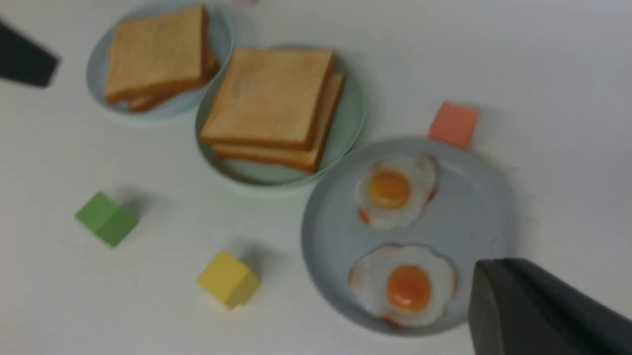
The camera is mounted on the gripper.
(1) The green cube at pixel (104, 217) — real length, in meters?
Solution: 0.049 m
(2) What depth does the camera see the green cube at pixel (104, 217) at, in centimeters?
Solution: 43.4 cm
